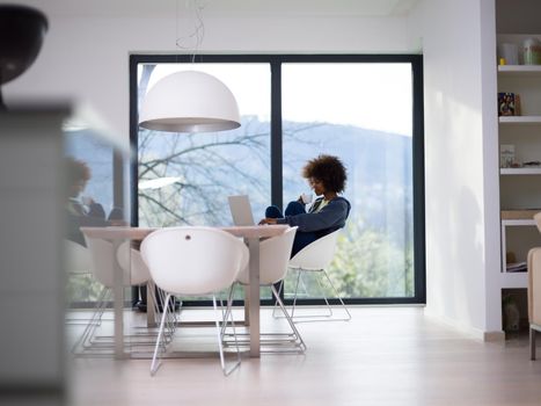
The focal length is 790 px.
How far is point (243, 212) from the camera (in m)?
5.842
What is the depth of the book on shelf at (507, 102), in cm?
570.3
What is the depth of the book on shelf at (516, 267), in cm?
546.9
